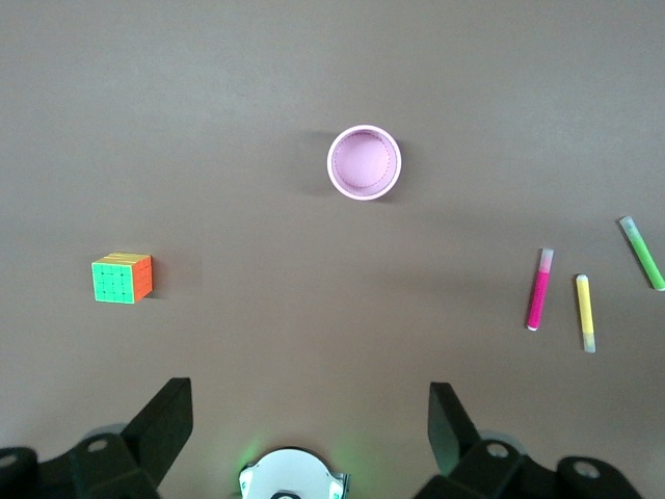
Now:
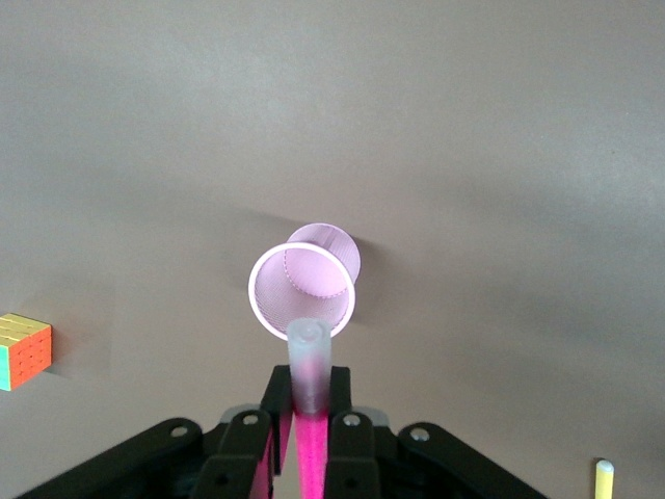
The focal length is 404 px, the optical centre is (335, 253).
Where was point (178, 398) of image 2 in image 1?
[260, 297]
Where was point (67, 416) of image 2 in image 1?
[167, 335]
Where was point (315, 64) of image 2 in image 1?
[341, 17]
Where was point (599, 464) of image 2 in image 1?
[577, 278]
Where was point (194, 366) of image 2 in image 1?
[272, 266]
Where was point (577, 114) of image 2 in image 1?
[520, 26]
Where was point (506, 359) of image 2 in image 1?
[502, 210]
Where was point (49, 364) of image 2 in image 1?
[150, 290]
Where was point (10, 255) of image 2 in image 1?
[114, 203]
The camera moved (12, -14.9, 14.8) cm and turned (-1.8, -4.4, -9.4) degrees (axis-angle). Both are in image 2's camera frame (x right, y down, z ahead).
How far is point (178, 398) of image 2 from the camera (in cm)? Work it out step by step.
In image 1: (260, 297)
Lens distortion: small
With the camera's turn undone = (260, 297) rotated by (1.8, 4.4, 9.4) degrees = (287, 274)
Parallax in y = 274 − 398 = -124 px
Pixels from centre = 274 − 253 = 21 px
Depth = (focal length × move down − pixels from centre × move ahead) ÷ parallax = (404 × (-14.9) − 21 × 14.8) ÷ (-124) = (-6019.6 − 310.8) ÷ (-124) = -6330.4 ÷ (-124) = 51.1 cm
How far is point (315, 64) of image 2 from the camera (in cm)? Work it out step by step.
In image 1: (341, 17)
Lens distortion: small
With the camera's turn undone = (341, 17) rotated by (1.8, 4.4, 9.4) degrees = (413, 5)
Parallax in x = 413 − 315 = 98 px
Pixels from centre = 413 − 335 = 78 px
Depth = (focal length × move right − pixels from centre × move ahead) ÷ parallax = (404 × 12 − 78 × 14.8) ÷ 98 = (4848 − 1154.4) ÷ 98 = 3693.6 ÷ 98 = 37.7 cm
